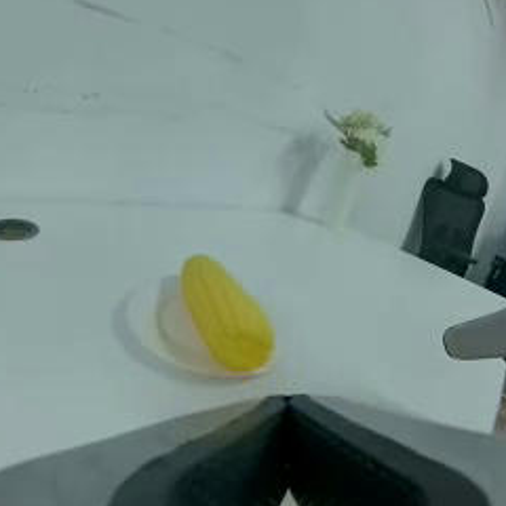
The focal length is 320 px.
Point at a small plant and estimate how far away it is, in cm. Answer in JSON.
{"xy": [363, 129], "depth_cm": 76.0}
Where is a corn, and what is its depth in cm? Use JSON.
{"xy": [230, 321], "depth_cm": 22.5}
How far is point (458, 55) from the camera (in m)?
1.359
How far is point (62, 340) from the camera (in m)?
0.215
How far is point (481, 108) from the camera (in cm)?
199.3
